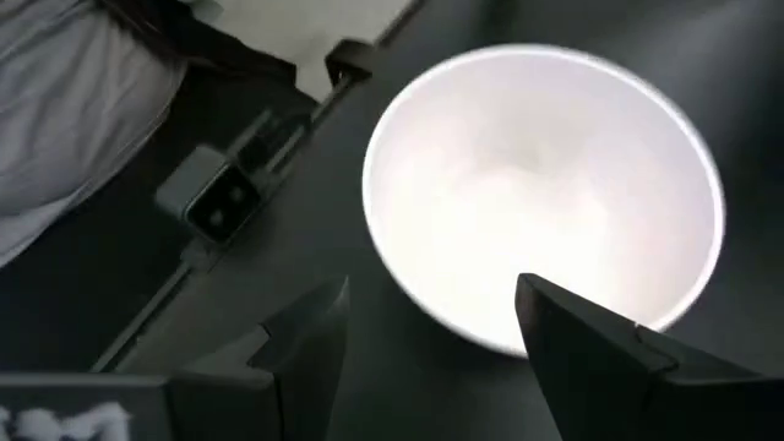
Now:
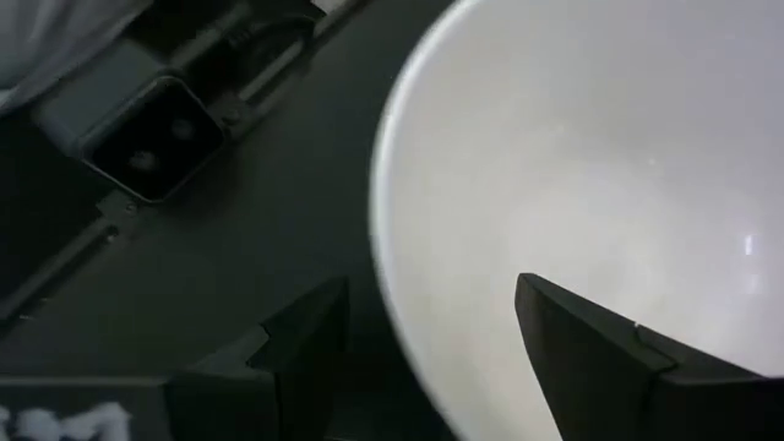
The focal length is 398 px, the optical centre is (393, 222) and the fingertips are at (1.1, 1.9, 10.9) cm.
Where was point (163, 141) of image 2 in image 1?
[226, 203]
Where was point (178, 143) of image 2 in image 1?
[234, 204]
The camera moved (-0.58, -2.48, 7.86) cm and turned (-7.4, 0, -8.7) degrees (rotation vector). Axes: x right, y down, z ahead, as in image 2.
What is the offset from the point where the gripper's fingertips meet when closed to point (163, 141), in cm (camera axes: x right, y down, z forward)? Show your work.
Same point in image 1: (226, 203)
Lens distortion: small
With the camera's turn undone = (226, 203) rotated by (7.4, 0, 8.7) degrees = (232, 125)
Shift in x = 232 - 163 = 69 px
Pixels from centre = 232 - 393 = -161 px
Depth = (focal length · move right - pixels from centre · move ahead) / shift = (398 · (-0.58) - (-161) · 7.86) / 69 = (-230.84 - (-1265.46)) / 69 = 1034.62 / 69 = 15.0 cm
Right of the camera = (x - centre x) · depth / focal length = (163 - 393) · 15.0 / 398 = -8.7 cm
Down from the camera = (y - centre y) · depth / focal length = (141 - 222) · 15.0 / 398 = -3.1 cm
From the fingertips = (right, down, depth) - fingertips = (-8.7, -3.1, 15.0) - (1.1, 1.9, 10.9) = (-9.8, -5.0, 4.1) cm
Between the fingers? no
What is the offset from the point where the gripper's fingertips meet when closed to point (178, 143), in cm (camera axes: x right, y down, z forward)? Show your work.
Same point in image 1: (234, 204)
Lens distortion: small
With the camera's turn undone = (234, 204) rotated by (7.4, 0, 8.7) degrees = (240, 128)
Shift in x = 240 - 178 = 62 px
Pixels from centre = 240 - 393 = -153 px
Depth = (focal length · move right - pixels from centre · move ahead) / shift = (398 · (-0.58) - (-153) · 7.86) / 62 = (-230.84 - (-1202.58)) / 62 = 971.74 / 62 = 15.7 cm
Right of the camera = (x - centre x) · depth / focal length = (178 - 393) · 15.7 / 398 = -8.5 cm
Down from the camera = (y - centre y) · depth / focal length = (143 - 222) · 15.7 / 398 = -3.1 cm
From the fingertips = (right, down, depth) - fingertips = (-8.5, -3.1, 15.7) - (1.1, 1.9, 10.9) = (-9.6, -5.0, 4.8) cm
Between the fingers? no
